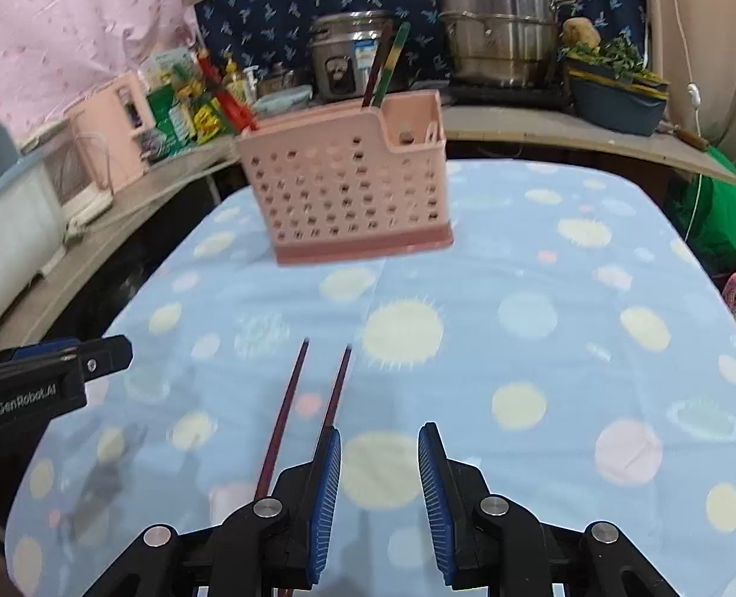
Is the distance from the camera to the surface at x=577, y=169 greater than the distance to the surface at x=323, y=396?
yes

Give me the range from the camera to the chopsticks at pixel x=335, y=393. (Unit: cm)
24.7 centimeters

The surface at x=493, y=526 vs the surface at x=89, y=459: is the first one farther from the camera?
no

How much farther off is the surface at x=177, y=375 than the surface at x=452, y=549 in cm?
22.7 centimeters

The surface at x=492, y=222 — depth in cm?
37.9 centimeters

